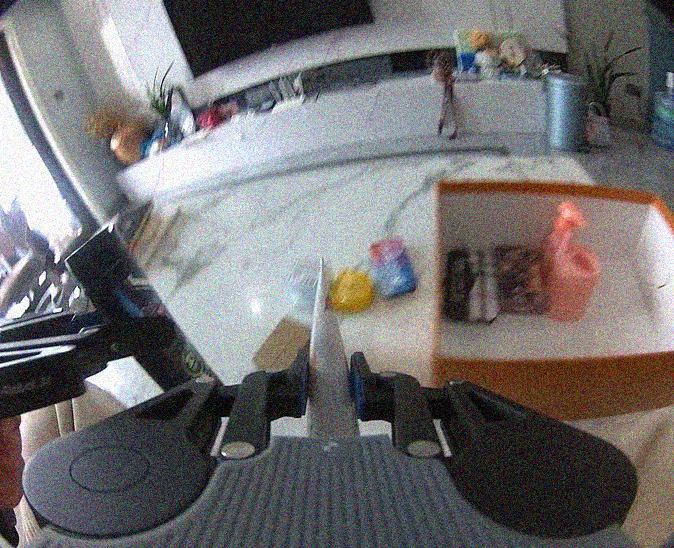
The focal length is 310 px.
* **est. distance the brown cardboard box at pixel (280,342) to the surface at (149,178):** 248.3 cm
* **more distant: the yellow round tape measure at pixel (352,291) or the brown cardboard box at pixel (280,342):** the yellow round tape measure
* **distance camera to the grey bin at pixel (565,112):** 108.6 cm
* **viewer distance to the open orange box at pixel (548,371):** 17.4 cm
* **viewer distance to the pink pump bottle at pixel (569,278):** 25.5 cm
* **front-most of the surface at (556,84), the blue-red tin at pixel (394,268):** the blue-red tin at pixel (394,268)
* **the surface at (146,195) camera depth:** 226.5 cm
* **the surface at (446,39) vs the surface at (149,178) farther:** the surface at (149,178)
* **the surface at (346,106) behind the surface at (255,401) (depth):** 148.6 cm
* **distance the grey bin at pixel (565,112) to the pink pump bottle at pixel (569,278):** 151.8 cm
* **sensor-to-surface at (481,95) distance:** 134.4 cm
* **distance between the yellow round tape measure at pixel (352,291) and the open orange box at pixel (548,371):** 23.5 cm
